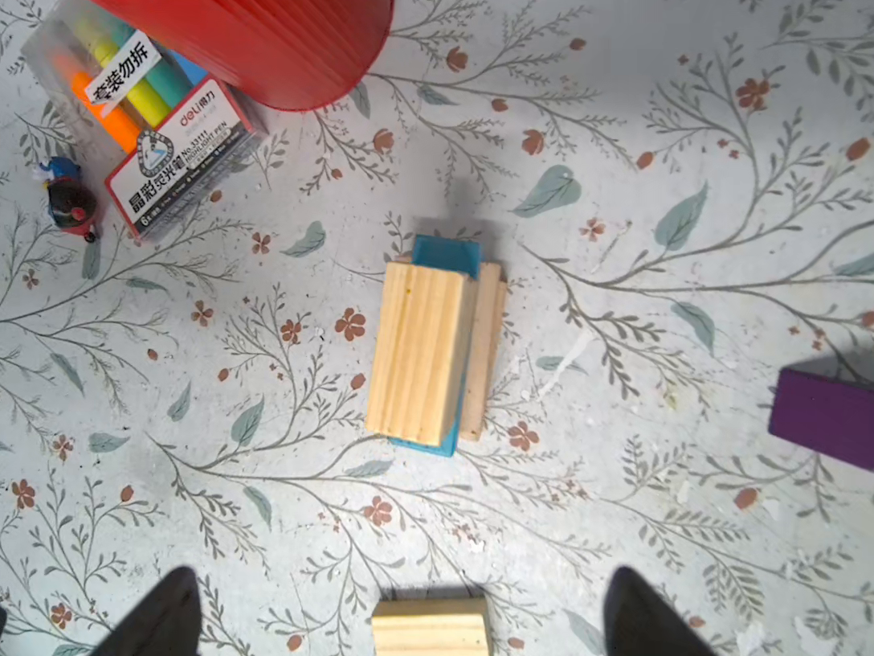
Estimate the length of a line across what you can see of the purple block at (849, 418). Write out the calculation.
Physical size ≈ 3.0 cm
Edge pixels: (841, 460), (856, 384)
Apparent size = √((856 − 841)² + (460 − 384)²) = 77 px
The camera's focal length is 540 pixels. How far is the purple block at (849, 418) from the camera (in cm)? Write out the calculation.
Depth = focal length × physical size / apparent size = 540 × 3.0 / 77 = 21.0 cm
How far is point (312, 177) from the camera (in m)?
0.299
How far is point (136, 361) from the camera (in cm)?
33.2
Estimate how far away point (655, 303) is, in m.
0.256
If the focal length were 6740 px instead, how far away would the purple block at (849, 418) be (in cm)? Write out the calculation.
Depth = focal length × physical size / apparent size = 6740 × 3.0 / 77 = 262.6 cm
